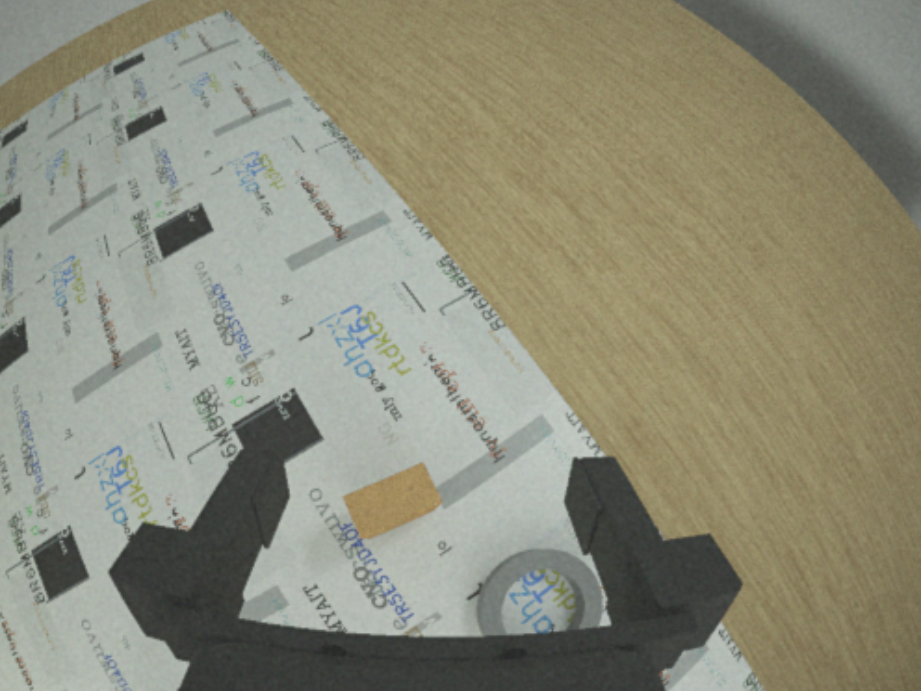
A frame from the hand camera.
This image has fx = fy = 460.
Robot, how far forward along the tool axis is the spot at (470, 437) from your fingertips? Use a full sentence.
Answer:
In the gripper's forward direction, the gap from the tips to the spot at (470, 437) measures 25.4 centimetres.
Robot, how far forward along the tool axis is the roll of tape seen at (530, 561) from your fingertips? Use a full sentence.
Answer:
In the gripper's forward direction, the gap from the tips to the roll of tape seen at (530, 561) measures 15.5 centimetres.
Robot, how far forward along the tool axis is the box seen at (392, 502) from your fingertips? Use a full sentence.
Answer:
In the gripper's forward direction, the gap from the tips to the box seen at (392, 502) measures 13.4 centimetres.
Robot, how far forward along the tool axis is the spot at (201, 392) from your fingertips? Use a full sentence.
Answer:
In the gripper's forward direction, the gap from the tips to the spot at (201, 392) measures 26.5 centimetres.
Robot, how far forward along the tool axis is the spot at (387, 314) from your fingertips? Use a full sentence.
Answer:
In the gripper's forward direction, the gap from the tips to the spot at (387, 314) measures 34.0 centimetres.
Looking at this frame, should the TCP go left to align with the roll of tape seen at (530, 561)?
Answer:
No.
